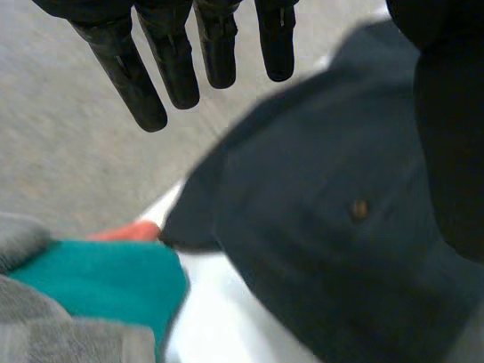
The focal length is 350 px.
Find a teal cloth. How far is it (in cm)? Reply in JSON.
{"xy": [98, 282], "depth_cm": 27.5}
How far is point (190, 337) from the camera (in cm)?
27.4
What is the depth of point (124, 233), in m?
0.42
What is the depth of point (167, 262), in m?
0.32
